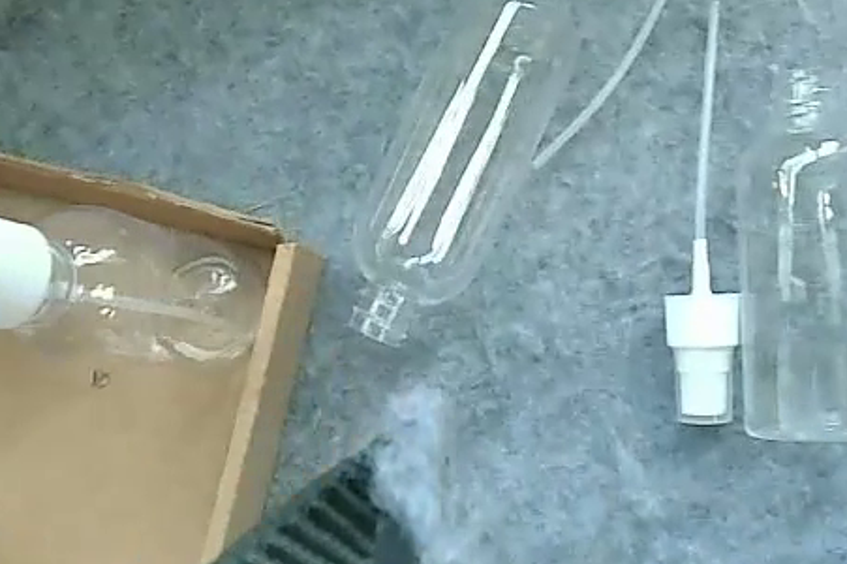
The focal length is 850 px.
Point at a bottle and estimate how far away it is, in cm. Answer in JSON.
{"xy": [812, 196], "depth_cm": 27.7}
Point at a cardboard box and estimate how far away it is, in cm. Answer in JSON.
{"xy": [123, 472], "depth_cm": 29.2}
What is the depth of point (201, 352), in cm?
29.1
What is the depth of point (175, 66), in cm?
29.9
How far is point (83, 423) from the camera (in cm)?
29.4
